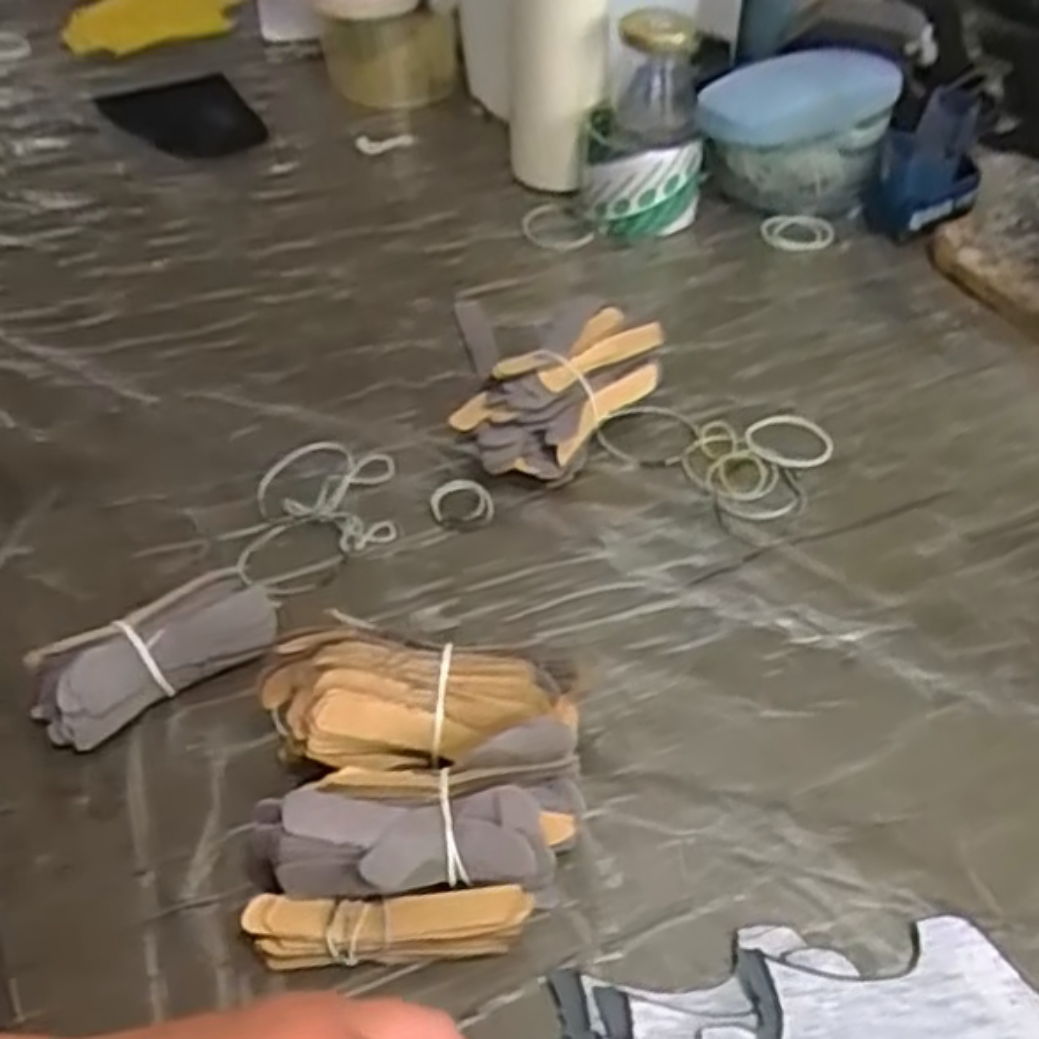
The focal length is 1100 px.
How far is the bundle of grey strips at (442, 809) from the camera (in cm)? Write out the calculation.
Endpoints: (266, 874), (577, 792)
True span ≈ 11.9 cm
Span in pixels = √((577 − 266)² + (874 − 792)²) = 322 px
Distance from the camera = focal length × true span / span in pixels = 1100 × 11.9 / 322 = 40.7 cm
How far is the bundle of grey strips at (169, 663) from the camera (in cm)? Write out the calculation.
Endpoints: (34, 721), (265, 587)
True span ≈ 11.3 cm
Span in pixels = √((265 − 34)² + (721 − 587)²) = 267 px
Distance from the camera = focal length × true span / span in pixels = 1100 × 11.3 / 267 = 46.6 cm
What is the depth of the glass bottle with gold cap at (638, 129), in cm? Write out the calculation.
Endpoints: (641, 9), (639, 242)
True span ≈ 15.8 cm
Span in pixels = √((641 − 639)² + (242 − 9)²) = 233 px
Distance from the camera = focal length × true span / span in pixels = 1100 × 15.8 / 233 = 74.6 cm
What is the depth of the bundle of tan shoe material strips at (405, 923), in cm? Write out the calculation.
Endpoints: (240, 928), (533, 917)
True span ≈ 10.6 cm
Span in pixels = √((533 − 240)² + (928 − 917)²) = 293 px
Distance from the camera = focal length × true span / span in pixels = 1100 × 10.6 / 293 = 39.8 cm
